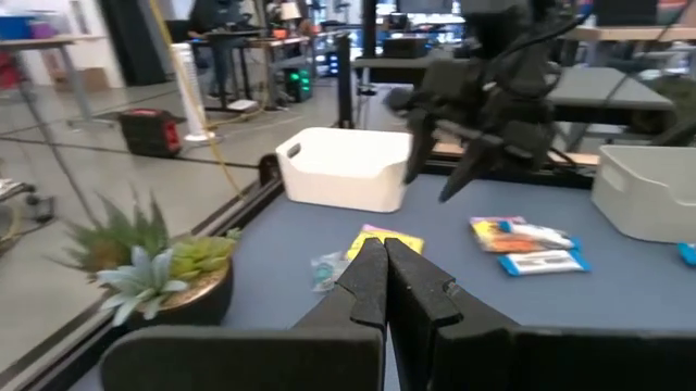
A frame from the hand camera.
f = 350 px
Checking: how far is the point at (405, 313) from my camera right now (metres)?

Roughly 0.078m.

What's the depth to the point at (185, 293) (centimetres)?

Roughly 27.8cm.

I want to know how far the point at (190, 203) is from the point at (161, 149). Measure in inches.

Roughly 42.6in.

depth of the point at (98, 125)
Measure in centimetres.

Roughly 409.6cm.

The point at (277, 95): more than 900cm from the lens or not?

No.

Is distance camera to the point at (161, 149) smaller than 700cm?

Yes.

